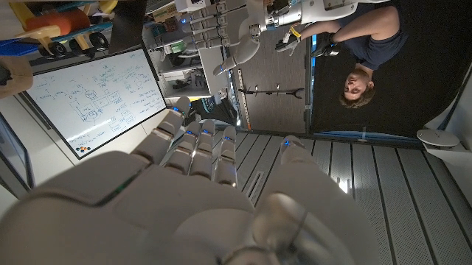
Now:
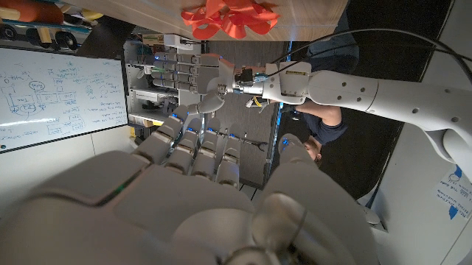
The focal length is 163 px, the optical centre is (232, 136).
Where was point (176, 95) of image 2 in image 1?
[200, 65]
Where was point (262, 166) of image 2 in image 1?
[302, 114]
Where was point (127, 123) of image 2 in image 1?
[166, 106]
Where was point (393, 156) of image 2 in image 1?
out of view
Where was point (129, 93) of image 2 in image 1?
[159, 78]
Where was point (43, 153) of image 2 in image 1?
[114, 147]
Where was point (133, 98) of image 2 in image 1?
[163, 82]
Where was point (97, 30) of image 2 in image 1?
[117, 22]
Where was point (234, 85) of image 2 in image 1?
[267, 21]
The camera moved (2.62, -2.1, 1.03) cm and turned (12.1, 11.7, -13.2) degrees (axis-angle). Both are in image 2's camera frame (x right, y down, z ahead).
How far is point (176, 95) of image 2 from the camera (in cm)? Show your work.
Same point in image 1: (200, 65)
Lens distortion: small, but non-square pixels can throw off triangulation
Estimated depth ≈ 188.1 cm
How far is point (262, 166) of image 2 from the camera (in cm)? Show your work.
Same point in image 1: (302, 114)
Lens distortion: small
Without the rotation = (302, 114) rotated by (-12.1, -11.7, 13.2) degrees = (265, 161)
Disparity in y = 161 - 166 = -5 px, too small to triangulate
Estimated depth ≈ 200.4 cm
